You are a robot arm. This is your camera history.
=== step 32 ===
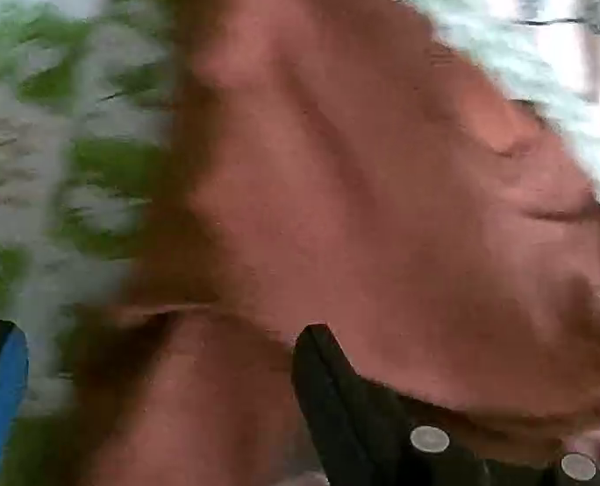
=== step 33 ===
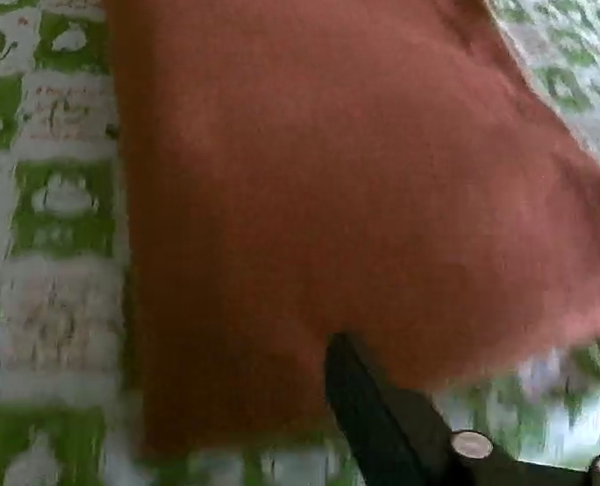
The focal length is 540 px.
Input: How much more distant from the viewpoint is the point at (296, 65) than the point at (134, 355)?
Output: Approx. 4.4 centimeters.
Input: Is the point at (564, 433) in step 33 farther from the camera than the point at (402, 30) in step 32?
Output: No.
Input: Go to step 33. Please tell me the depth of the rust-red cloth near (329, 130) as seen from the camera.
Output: Approx. 19.6 centimeters.
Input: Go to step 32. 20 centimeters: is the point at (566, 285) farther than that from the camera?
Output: Yes.
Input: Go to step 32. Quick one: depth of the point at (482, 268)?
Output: Approx. 29.4 centimeters.
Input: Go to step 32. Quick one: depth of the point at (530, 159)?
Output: Approx. 40.6 centimeters.
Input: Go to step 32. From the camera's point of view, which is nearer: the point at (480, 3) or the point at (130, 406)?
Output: The point at (130, 406).
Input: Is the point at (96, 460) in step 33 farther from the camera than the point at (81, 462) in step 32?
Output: Yes.
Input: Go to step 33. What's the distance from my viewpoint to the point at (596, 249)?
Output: Approx. 22.3 centimeters.
